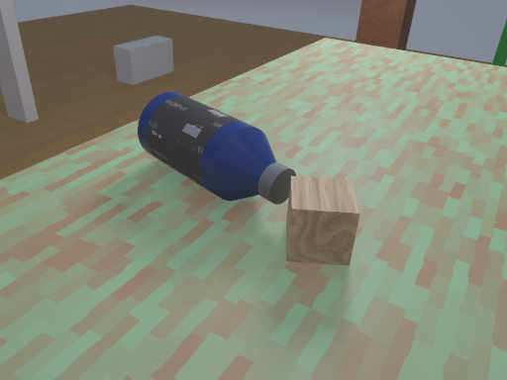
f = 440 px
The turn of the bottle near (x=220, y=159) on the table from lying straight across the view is 46°.
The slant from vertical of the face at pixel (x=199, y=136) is 45°.
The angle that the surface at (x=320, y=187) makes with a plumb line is 90°.
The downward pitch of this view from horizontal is 31°.
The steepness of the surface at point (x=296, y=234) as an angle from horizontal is 90°.
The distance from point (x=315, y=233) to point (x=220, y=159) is 9 centimeters.
